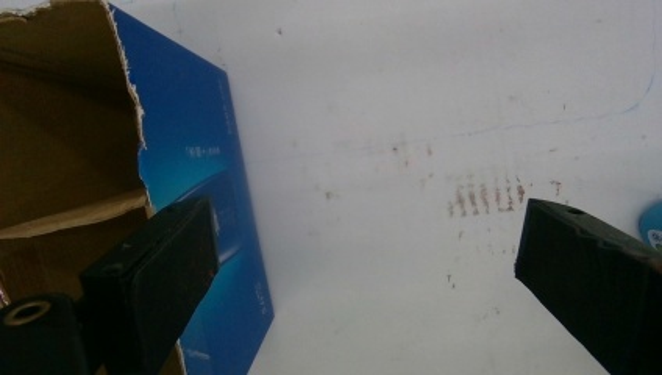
Q: distance between the spot at [542, 327] and the spot at [227, 258] (inches)? No need to be exact.
=> ~12 inches.
The spot at [530, 186] from the spot at [575, 78], distance (inches)? No need to be exact.
=> ~4 inches.
Check whether the distance from the camera to the spot at [590, 85] is below 6 inches. (Y/N)
=> N.
Looking at this photo, what's the depth of the spot at [530, 186] (inches)? No need to be exact.
=> ~12 inches.
Give an estimate of the distance between the spot at [528, 135] and the spot at [590, 85]. (Unit: inches) No need to be exact.
=> ~3 inches.
Can you tell me whether the spot at [441, 328] or the spot at [575, 78] is closer to the camera?
=> The spot at [575, 78].
